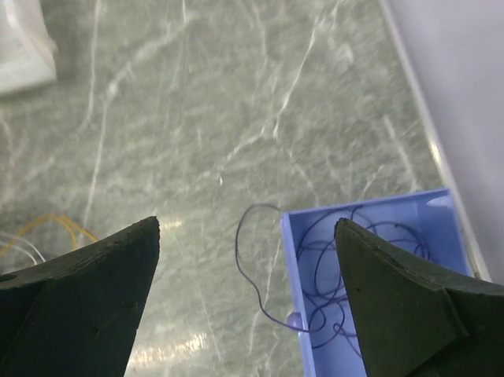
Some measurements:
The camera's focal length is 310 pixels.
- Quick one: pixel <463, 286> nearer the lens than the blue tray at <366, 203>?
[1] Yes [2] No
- 1
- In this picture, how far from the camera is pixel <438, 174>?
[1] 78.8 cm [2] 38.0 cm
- 2
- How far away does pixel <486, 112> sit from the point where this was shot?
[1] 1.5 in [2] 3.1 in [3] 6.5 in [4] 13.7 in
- 4
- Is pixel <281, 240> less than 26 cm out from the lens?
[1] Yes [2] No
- 2
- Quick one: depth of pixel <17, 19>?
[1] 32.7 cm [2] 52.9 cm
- 1
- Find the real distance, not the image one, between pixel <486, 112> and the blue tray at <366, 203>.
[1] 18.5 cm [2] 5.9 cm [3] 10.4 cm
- 1
